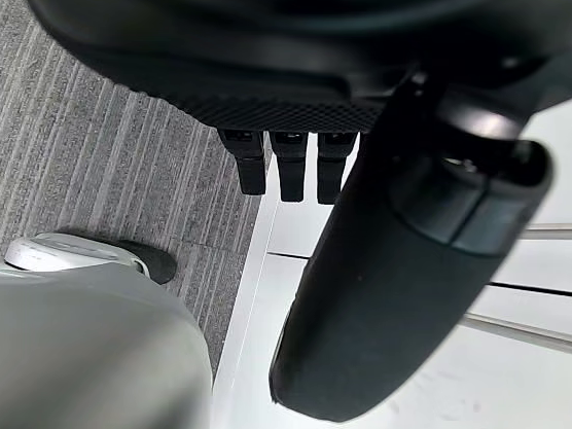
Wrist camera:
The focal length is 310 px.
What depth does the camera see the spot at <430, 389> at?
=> It's 0.248 m away.
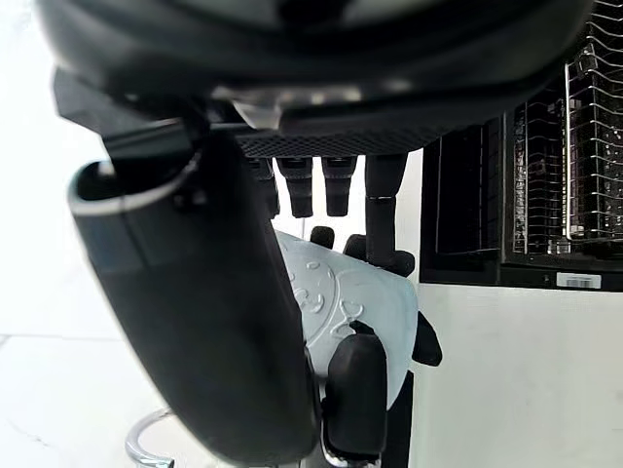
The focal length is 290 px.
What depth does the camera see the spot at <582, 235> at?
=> It's 0.345 m away.
